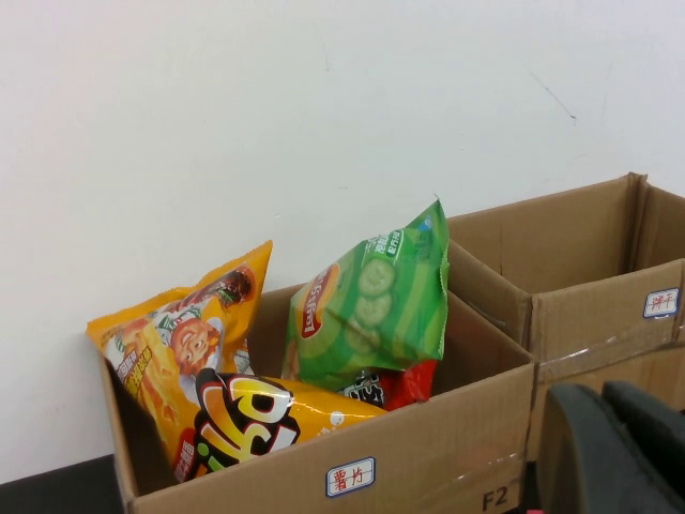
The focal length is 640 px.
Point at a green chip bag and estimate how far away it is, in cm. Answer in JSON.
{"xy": [371, 311], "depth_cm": 44.9}
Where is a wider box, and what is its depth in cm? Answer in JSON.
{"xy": [445, 454], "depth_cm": 48.9}
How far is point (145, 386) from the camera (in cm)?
47.9
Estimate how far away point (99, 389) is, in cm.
61.4
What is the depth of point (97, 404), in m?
0.620
